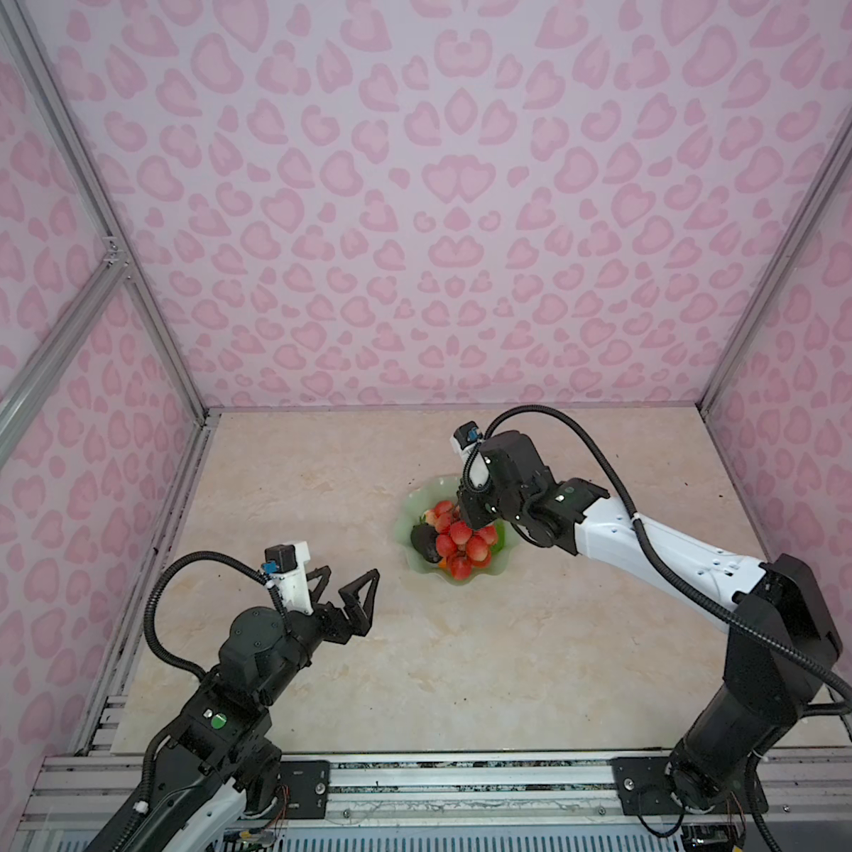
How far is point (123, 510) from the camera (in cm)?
99.2
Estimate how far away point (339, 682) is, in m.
0.848
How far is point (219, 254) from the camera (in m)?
0.978
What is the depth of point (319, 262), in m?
0.997
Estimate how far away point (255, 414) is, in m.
1.244
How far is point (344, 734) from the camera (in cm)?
80.7
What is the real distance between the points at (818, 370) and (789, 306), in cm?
14.3
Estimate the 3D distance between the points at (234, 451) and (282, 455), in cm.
11.1
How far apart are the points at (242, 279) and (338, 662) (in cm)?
72.2
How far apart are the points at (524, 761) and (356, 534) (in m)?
0.475
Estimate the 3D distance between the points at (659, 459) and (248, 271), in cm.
92.2
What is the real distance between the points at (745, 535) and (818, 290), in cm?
46.4
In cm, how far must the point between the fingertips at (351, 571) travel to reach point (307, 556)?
10.5
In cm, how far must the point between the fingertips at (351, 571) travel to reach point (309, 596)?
10.8
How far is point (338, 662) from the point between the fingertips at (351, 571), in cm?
20.6
